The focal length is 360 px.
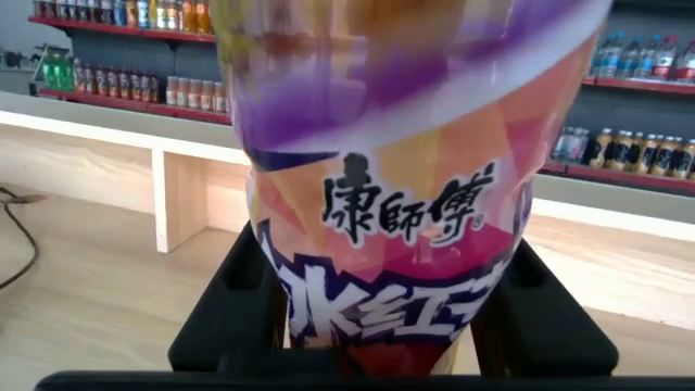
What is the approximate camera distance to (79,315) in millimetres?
360

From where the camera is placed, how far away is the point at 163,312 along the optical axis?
0.369 meters

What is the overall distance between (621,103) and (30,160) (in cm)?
190.9

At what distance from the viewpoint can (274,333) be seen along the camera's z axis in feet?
0.256

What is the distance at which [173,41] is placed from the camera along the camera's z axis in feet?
6.079

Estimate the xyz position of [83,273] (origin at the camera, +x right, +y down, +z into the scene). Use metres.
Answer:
(-0.314, 0.091, 0.417)

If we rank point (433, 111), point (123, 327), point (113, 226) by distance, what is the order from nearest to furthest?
point (433, 111) → point (123, 327) → point (113, 226)

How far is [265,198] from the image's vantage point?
0.218ft

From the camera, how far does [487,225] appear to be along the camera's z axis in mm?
64

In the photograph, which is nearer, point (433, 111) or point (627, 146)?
point (433, 111)

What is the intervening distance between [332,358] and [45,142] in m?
0.697

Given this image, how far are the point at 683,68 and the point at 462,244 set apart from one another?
5.892ft

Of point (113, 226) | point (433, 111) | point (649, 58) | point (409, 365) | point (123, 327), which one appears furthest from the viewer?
point (649, 58)

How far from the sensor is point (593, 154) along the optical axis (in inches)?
55.42

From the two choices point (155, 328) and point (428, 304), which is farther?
point (155, 328)

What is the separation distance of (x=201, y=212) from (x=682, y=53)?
67.72 inches

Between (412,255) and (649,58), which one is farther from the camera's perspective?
(649,58)

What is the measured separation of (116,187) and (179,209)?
7.15 inches

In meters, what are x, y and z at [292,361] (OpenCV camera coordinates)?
(-0.010, 0.029, 0.062)

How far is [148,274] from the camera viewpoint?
419 mm

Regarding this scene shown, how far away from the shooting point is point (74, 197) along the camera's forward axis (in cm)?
58.8

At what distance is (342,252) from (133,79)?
2.139 metres

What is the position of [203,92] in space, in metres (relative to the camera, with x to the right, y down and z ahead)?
(-0.729, -0.531, 1.792)
